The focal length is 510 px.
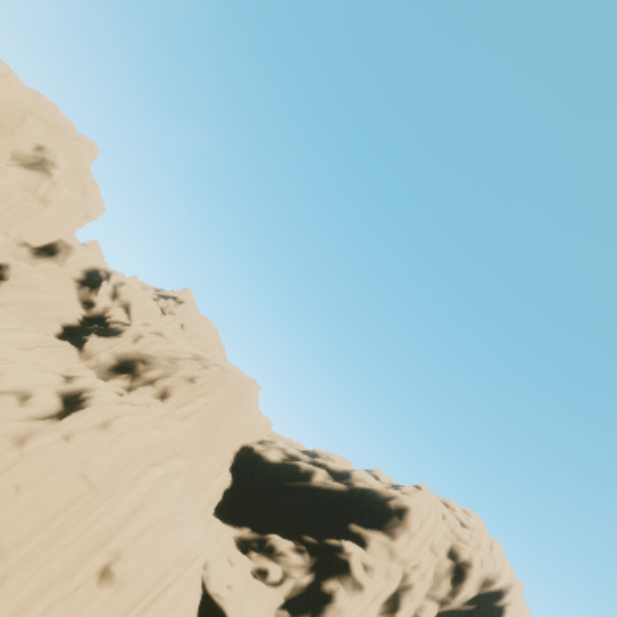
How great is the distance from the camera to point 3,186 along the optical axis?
4205cm

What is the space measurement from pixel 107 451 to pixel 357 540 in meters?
20.0

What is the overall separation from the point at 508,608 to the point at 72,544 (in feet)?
119

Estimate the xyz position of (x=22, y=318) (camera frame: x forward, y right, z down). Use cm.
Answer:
(3366, -1810, 92)

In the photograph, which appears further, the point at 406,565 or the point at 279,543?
the point at 406,565

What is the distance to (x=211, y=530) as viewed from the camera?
104 feet

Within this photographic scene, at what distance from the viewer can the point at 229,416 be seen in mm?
38781

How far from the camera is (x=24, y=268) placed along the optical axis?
3977 cm

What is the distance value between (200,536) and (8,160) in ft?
101

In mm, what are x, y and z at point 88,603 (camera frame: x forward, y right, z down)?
(20353, -9364, 12564)

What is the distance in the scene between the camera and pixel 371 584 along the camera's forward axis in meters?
33.3

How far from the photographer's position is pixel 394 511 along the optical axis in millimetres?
36631

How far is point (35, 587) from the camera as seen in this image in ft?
63.7

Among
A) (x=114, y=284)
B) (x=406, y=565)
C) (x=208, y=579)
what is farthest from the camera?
(x=114, y=284)

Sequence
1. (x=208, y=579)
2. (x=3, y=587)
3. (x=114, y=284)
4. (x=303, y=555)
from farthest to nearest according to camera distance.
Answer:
(x=114, y=284)
(x=303, y=555)
(x=208, y=579)
(x=3, y=587)

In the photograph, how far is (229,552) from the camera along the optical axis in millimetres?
30863

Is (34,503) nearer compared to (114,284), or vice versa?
(34,503)

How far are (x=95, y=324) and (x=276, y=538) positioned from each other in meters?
22.3

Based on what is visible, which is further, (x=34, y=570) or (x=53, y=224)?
(x=53, y=224)

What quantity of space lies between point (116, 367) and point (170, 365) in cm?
344

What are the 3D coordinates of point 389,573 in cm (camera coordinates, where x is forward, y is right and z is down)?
(3497, 602, 1981)

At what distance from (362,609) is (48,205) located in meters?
41.0

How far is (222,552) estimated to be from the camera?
3029cm
